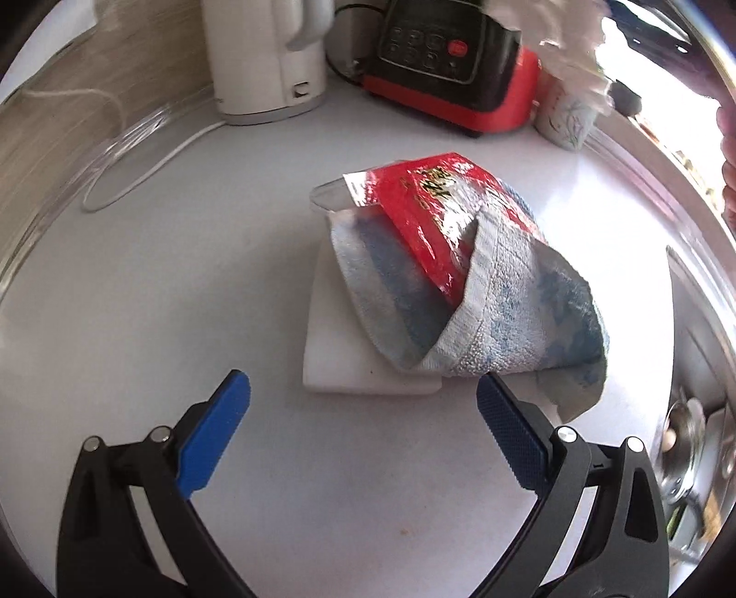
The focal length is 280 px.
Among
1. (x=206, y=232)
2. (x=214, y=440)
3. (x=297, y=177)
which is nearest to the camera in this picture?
(x=214, y=440)

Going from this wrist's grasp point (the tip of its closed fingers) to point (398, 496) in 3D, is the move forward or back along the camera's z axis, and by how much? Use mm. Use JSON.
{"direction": "back", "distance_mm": 21}

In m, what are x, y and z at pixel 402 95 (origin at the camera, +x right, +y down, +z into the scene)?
(0.045, -0.233, 0.260)

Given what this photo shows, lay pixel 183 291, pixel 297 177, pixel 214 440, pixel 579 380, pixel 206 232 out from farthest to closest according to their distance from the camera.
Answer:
1. pixel 297 177
2. pixel 206 232
3. pixel 183 291
4. pixel 579 380
5. pixel 214 440

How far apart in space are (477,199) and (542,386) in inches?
4.60

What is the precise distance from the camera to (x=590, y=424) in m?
0.122

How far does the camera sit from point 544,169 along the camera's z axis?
24.5cm

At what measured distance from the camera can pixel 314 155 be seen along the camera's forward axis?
0.749ft

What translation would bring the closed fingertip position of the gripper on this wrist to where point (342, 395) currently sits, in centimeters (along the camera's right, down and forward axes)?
(-1.0, 1.2, 0.3)

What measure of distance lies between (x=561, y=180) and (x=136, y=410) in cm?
42.6

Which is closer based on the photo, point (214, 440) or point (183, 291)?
point (214, 440)

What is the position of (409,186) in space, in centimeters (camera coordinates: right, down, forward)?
(2.3, -5.6, 13.1)

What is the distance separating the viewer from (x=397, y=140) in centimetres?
24.5

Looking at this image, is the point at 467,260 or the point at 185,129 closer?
the point at 467,260

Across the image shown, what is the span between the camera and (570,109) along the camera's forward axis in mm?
228

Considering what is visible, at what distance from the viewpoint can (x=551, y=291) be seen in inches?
5.44

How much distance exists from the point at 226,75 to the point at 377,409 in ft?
1.154

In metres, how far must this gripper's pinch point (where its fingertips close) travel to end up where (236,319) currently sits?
0.079

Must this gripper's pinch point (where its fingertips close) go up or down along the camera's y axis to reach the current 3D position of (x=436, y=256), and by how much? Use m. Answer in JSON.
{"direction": "up", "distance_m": 0.054}

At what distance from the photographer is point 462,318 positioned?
10.9cm

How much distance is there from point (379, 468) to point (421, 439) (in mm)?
25

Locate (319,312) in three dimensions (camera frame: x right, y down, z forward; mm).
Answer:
(-21, 6, 137)

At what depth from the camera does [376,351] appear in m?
0.124

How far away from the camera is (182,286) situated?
0.160 metres

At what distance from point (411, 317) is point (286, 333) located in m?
0.070

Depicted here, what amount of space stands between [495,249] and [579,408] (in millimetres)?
95
